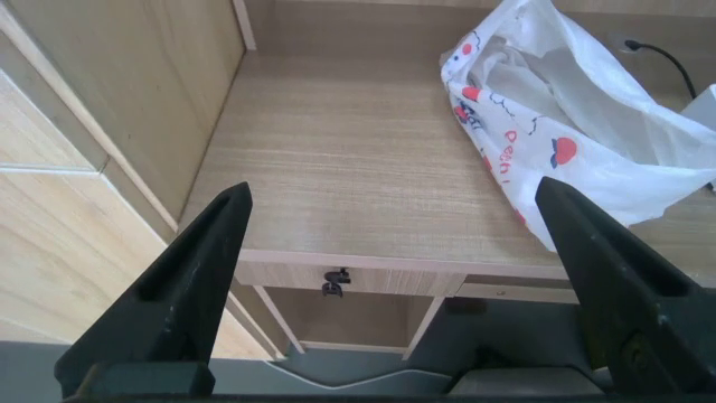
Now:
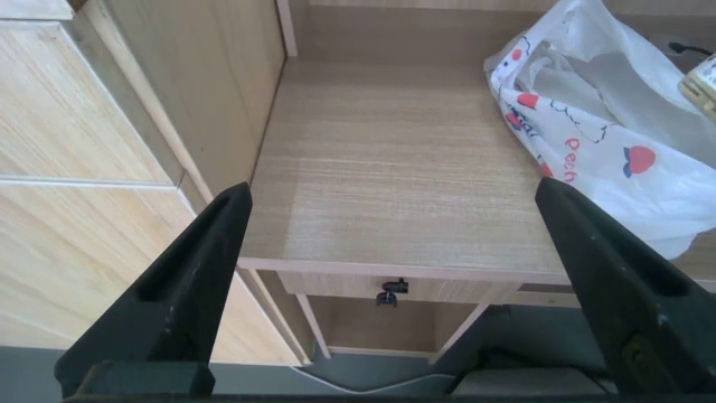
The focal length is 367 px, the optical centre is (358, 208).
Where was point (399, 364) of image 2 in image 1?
[373, 359]
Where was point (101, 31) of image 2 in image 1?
out of view
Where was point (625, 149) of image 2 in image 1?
[553, 140]
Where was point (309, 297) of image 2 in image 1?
[266, 288]
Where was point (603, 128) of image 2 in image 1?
[534, 120]
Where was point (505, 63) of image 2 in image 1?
[455, 57]
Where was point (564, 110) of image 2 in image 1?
[501, 102]
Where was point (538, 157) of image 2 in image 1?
[481, 149]
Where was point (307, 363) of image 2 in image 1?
[280, 357]
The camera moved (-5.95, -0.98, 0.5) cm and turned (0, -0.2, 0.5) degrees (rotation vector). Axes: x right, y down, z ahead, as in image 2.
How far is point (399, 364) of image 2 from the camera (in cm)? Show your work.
Match in image 1: (373, 359)
Lens distortion: small
Without the rotation = (373, 359) rotated by (0, 0.2, -0.5) degrees = (376, 359)
Shift in x = 376 - 399 = -23 px
Pixels from centre = 376 - 358 = 18 px
Depth = (focal length * move right - pixels from centre * move ahead) / shift = (367 * (-5.95) - 18 * 0.5) / (-23) = (-2183.65 - 9) / (-23) = -2192.65 / (-23) = 95.3 cm
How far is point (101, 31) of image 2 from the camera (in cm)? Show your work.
Match in image 1: out of view, so can't triangulate
Depth: about 18.5 cm
